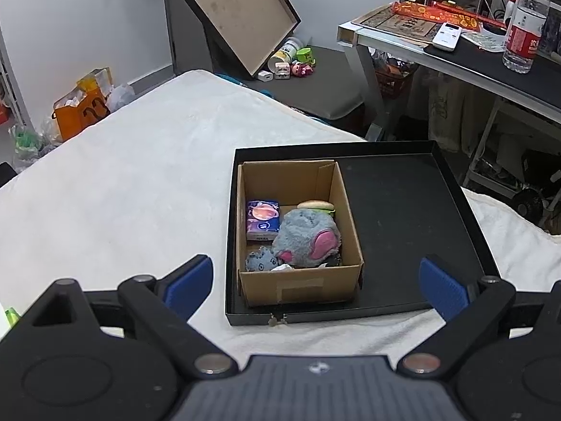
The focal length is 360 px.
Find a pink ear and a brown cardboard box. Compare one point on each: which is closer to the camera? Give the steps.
Pink ear: at (325, 240), depth ≈ 49.0 cm
Brown cardboard box: at (288, 184), depth ≈ 58.1 cm
Comparison: 49.0 < 58.1
Answer: pink ear
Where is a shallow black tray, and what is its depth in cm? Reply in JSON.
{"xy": [411, 210], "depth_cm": 62.4}
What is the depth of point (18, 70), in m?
1.139
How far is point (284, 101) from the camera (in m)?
0.943
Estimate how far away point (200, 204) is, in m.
0.612
